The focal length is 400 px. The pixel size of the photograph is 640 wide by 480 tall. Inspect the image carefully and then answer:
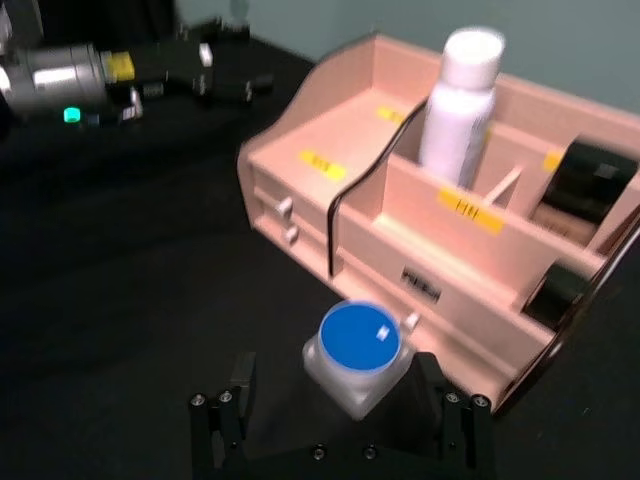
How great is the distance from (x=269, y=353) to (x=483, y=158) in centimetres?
23.0

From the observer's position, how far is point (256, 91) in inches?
14.89

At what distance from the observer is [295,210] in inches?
13.44

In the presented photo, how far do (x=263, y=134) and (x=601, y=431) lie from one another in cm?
33.8

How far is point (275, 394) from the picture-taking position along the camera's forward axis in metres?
0.288

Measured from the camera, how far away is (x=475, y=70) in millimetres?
237

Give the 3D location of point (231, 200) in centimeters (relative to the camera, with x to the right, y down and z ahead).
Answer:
(-9.5, -4.4, 43.6)

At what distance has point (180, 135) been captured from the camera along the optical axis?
53.0 centimetres

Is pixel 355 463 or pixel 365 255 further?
pixel 365 255

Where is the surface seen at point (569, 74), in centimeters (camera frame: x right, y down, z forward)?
(26.8, -17.6, 41.4)

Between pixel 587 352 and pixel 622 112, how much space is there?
0.259 meters

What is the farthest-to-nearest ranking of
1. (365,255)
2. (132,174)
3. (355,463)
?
(132,174)
(365,255)
(355,463)

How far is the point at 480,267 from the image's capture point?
11.55 inches

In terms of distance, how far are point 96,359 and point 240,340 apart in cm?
11.6

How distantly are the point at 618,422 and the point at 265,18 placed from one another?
0.767 m

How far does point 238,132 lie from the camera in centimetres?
53.1

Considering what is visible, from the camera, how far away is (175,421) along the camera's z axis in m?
0.278

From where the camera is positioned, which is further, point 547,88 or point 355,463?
point 547,88

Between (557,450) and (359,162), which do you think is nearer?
(557,450)

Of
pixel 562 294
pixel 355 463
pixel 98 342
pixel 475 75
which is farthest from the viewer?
pixel 98 342

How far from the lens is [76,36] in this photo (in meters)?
0.901

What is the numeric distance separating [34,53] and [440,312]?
37.5 centimetres

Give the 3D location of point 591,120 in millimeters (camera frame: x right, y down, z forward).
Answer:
(203, -89, 289)
